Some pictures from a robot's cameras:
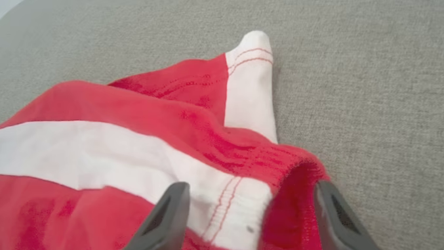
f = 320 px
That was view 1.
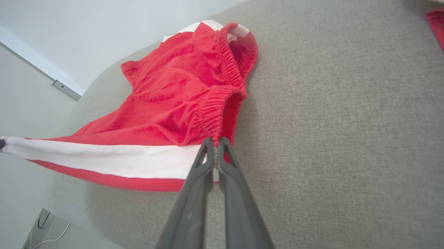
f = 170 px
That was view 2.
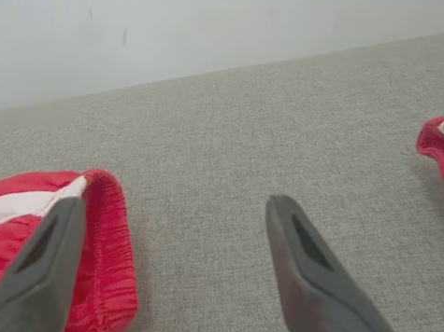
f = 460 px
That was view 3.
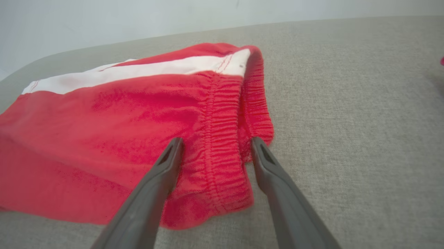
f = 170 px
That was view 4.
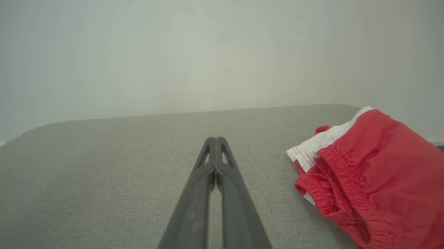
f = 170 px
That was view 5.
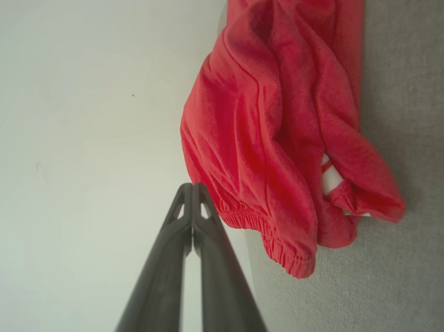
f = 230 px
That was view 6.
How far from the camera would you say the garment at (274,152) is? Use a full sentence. Seen from the camera, the garment at (274,152) lies at a depth of 14.0 cm.
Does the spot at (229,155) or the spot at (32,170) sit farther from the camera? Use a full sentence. When the spot at (229,155) and the spot at (32,170) are compared by camera distance, the farther is the spot at (32,170).
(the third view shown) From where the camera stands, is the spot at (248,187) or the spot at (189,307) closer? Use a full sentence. Out of the spot at (248,187) and the spot at (189,307), closest to the camera is the spot at (189,307).
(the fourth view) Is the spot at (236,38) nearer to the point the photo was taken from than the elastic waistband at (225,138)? Nope
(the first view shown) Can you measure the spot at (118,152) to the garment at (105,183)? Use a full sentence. The spot at (118,152) and the garment at (105,183) sit about 1.5 cm from each other.
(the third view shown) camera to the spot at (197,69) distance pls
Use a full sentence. Along the camera's viewing axis, the spot at (197,69) is 55.4 cm out.
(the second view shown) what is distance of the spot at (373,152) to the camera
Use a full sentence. The spot at (373,152) appears at a camera distance of 11.1 cm.
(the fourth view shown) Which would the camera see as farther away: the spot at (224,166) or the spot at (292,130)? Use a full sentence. Of the spot at (224,166) and the spot at (292,130), the one sitting further away is the spot at (292,130).
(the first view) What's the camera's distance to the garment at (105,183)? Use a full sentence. Measured from the camera, the garment at (105,183) is 13.8 cm away.
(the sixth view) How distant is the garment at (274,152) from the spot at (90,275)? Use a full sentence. A string stretched from the spot at (90,275) to the garment at (274,152) would measure 65.5 cm.
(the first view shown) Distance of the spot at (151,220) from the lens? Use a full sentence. Looking through the camera, the spot at (151,220) is about 8.6 cm away.
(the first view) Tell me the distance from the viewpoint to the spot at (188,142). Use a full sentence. The image puts the spot at (188,142) at a depth of 12.4 cm.
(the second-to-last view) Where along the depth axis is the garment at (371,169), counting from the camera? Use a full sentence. Relative to the camera, the garment at (371,169) sits at a depth of 17.8 cm.
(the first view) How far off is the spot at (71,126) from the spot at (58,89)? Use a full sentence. Between the spot at (58,89) and the spot at (71,126), the distance is 3.4 cm.
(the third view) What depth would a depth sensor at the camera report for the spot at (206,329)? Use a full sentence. The distance between the lens and the spot at (206,329) is 18.3 cm.
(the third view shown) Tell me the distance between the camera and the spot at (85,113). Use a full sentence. The spot at (85,113) lies at roughly 36.1 cm from the camera.
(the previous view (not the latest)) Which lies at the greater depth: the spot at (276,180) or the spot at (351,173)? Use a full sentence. As for the spot at (276,180) and the spot at (351,173), the farther away is the spot at (276,180).
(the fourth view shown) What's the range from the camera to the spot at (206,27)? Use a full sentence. Seen from the camera, the spot at (206,27) lies at a depth of 45.3 cm.
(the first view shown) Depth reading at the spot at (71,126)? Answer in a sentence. The camera's distance to the spot at (71,126) comes out to 17.9 cm.
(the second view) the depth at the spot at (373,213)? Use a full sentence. In camera coordinates, the spot at (373,213) has a depth of 9.8 cm.
